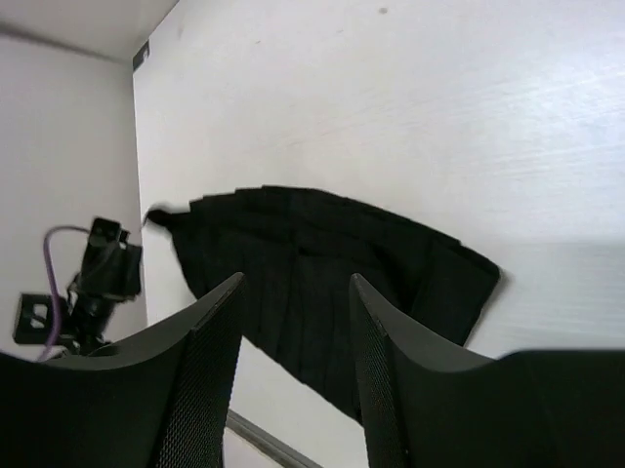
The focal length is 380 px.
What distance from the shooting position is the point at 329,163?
1.353 feet

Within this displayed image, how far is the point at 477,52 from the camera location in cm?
29.0

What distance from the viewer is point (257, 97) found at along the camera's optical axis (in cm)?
50.7

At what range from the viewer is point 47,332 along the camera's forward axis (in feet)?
1.669

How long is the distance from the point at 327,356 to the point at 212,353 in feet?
1.040

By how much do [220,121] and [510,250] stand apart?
45.8 centimetres

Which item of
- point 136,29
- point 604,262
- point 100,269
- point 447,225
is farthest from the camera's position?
point 136,29

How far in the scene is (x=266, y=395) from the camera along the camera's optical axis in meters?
0.526

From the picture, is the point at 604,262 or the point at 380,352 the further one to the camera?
the point at 604,262

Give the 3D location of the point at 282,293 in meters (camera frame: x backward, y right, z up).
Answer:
(-0.454, -0.036, -0.064)

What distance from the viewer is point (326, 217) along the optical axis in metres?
0.397

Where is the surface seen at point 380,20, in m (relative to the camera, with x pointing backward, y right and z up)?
(-0.354, 0.063, 0.205)

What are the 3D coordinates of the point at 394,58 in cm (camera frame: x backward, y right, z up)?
(-34.5, 7.4, 16.5)

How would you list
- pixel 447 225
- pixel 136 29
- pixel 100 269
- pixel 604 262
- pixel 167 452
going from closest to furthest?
pixel 167 452
pixel 604 262
pixel 447 225
pixel 100 269
pixel 136 29

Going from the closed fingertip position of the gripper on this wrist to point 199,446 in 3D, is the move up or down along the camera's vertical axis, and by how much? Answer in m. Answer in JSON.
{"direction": "down", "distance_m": 0.032}

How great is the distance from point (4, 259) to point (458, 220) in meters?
0.883

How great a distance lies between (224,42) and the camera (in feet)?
1.851

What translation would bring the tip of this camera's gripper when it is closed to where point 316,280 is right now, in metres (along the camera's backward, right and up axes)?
(-0.251, 0.011, -0.026)

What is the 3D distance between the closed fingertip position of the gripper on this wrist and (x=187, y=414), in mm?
75

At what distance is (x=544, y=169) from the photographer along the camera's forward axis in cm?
25.9

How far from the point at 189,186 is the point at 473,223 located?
511 millimetres

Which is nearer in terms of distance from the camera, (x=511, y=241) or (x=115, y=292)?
(x=511, y=241)

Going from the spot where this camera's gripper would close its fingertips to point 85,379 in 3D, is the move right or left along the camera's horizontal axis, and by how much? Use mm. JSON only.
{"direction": "left", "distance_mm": 21}

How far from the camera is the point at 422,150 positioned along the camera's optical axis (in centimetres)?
32.8

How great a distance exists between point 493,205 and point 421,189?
0.210 ft

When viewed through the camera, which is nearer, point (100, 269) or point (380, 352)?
point (380, 352)

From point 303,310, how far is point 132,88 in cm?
79.6
